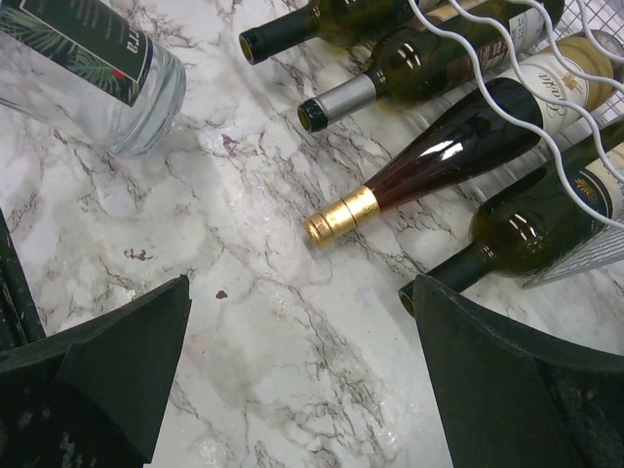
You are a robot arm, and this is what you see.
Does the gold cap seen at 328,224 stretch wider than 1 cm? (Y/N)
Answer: Y
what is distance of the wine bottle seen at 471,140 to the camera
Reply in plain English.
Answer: Estimated at 32.6 cm.
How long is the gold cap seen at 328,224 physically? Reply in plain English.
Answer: I make the gold cap seen at 328,224 about 6.4 cm.
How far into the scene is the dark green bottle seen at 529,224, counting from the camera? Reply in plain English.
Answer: I'd estimate 29.7 cm.
